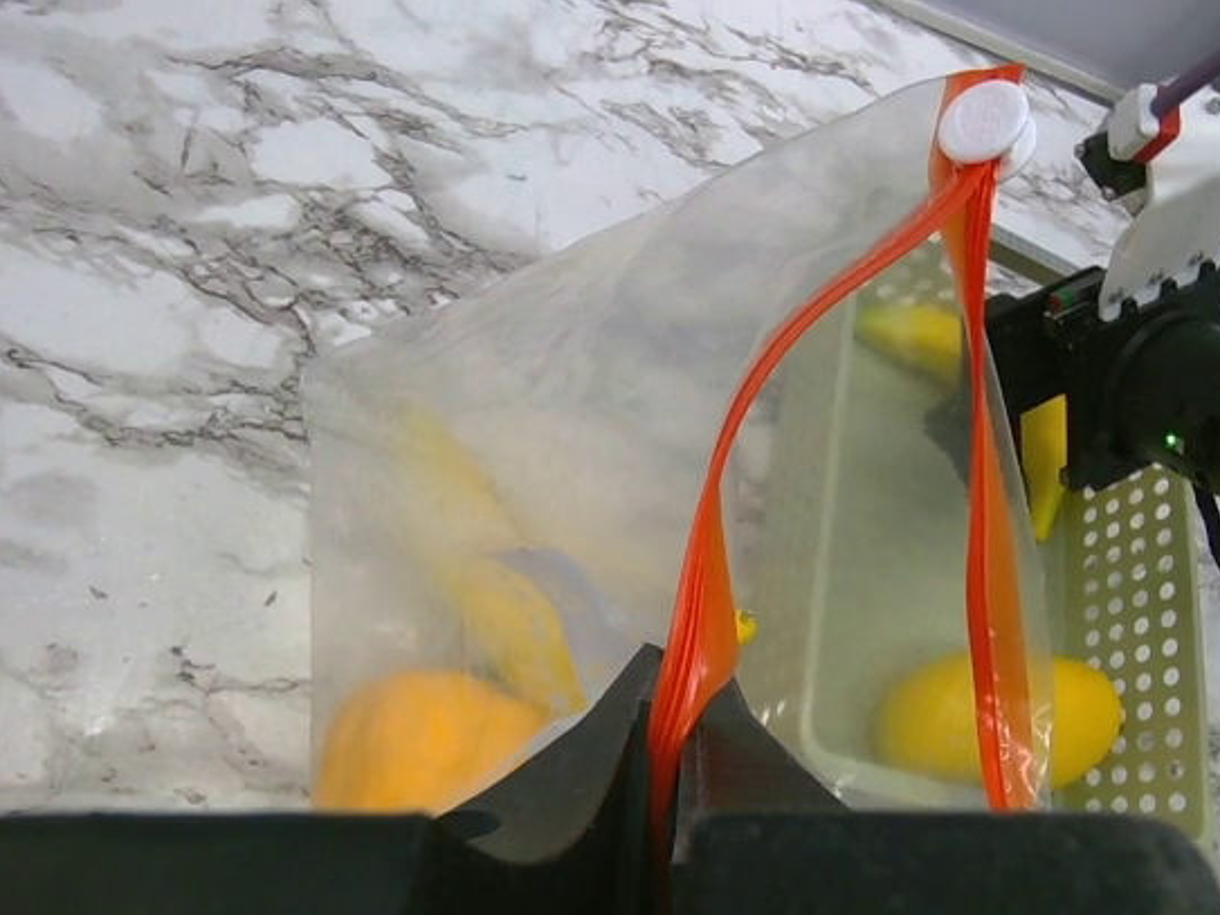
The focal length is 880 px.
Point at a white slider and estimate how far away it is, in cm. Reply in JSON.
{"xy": [989, 122], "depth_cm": 14.7}
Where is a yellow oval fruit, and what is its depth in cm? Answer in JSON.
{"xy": [1084, 734], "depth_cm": 41.0}
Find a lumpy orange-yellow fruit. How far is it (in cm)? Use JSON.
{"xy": [421, 738], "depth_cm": 31.4}
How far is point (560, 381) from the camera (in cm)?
40.8
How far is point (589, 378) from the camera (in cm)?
41.3
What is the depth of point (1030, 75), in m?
0.661
